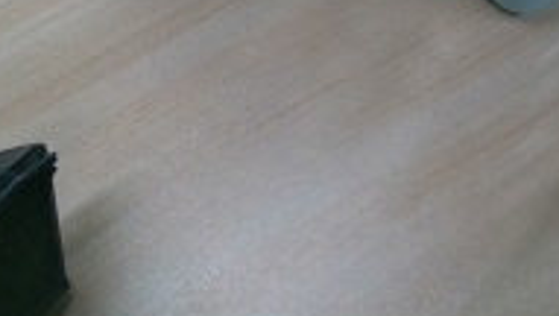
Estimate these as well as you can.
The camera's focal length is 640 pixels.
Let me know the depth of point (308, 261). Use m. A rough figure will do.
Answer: 0.14 m
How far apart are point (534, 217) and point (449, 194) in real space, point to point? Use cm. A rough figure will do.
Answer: 2 cm
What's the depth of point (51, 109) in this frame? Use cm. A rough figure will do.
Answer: 15 cm
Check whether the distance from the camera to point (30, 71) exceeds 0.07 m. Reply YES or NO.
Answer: YES
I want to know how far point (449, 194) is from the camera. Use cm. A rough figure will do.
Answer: 14 cm
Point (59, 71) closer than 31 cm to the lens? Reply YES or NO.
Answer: YES
